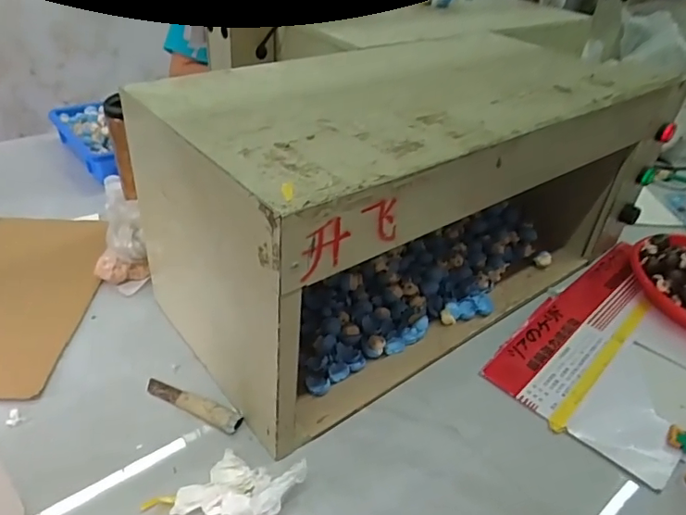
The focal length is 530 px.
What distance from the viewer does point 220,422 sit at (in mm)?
532

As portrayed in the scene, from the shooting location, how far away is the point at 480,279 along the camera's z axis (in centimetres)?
71.6

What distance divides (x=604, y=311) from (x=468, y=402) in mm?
258

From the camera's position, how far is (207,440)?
20.51 inches

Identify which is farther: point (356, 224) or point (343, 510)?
point (343, 510)

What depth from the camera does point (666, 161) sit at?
111.3 cm

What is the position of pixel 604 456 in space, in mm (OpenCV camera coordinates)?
(263, 200, 534)

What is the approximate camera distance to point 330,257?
1.321 feet

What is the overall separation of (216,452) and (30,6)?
1.833 metres

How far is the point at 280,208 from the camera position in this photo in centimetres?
35.6

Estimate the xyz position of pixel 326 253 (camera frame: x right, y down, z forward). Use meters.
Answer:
(-0.013, -0.003, 0.398)

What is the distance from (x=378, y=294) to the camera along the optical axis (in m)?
0.672

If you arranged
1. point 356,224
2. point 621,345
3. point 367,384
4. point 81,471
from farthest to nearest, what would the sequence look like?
point 621,345 > point 367,384 > point 81,471 > point 356,224

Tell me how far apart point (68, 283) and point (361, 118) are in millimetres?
453

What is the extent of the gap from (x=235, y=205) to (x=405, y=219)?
0.143m

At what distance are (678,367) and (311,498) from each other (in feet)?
1.504

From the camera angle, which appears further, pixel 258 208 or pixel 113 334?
pixel 113 334

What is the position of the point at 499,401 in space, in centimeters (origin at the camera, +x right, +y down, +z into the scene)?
(17.1, 15.7, 57.7)

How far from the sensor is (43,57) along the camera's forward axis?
1.824 metres

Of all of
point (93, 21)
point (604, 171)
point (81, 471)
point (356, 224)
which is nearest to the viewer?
point (356, 224)

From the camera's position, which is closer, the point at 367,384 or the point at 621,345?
the point at 367,384

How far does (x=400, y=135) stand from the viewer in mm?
466

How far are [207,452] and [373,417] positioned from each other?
0.563 ft
